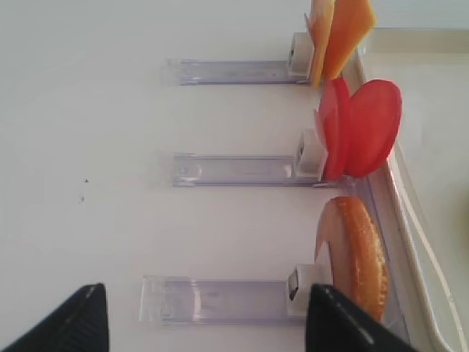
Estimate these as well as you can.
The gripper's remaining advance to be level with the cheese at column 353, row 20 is 13.1 in.
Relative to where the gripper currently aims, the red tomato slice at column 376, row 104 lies 5.3 in right and 0.4 in up.
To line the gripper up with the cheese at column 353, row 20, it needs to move 5.4 in right.
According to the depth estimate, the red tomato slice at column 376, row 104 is 13.7 in from the camera.
